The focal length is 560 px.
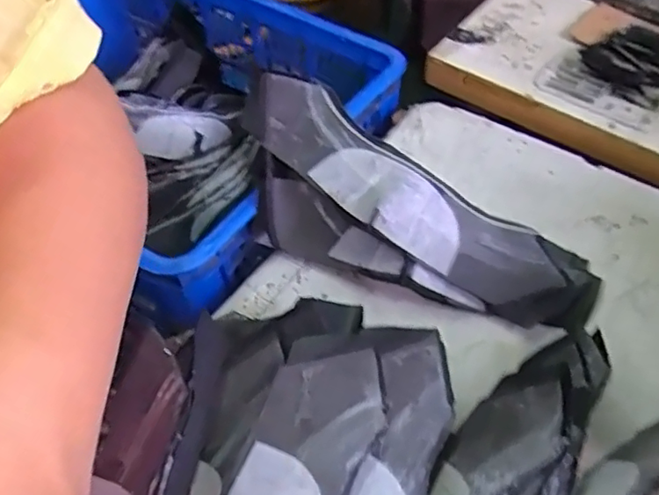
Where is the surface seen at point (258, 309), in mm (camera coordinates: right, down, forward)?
(-65, 58, 534)

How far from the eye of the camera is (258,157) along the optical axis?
0.791 meters

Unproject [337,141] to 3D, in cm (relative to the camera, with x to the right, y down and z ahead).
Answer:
(0.9, -9.7, 52.4)

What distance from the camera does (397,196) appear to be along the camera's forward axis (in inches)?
19.03

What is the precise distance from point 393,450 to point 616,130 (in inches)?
18.25

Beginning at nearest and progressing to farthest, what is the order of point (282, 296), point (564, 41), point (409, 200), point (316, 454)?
point (316, 454), point (409, 200), point (282, 296), point (564, 41)

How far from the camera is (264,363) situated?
15.42 inches

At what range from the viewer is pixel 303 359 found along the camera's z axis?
1.261 feet

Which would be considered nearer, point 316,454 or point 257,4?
point 316,454

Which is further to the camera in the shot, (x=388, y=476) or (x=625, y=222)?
(x=625, y=222)

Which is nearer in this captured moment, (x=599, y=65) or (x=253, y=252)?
(x=253, y=252)

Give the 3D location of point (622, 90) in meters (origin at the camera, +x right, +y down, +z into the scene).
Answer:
(0.343, -0.184, 0.639)

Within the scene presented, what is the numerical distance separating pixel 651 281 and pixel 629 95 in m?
0.250

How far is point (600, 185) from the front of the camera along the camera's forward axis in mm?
607

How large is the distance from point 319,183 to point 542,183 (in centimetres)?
27.0

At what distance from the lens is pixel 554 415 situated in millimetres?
353

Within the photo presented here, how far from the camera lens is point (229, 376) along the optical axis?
395 mm

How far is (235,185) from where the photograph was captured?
0.777 meters

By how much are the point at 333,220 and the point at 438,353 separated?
212mm

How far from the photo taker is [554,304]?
48.2 centimetres

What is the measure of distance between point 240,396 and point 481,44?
1.867ft

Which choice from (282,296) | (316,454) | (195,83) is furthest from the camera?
(195,83)

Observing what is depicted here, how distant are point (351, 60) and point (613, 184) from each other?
0.358 metres
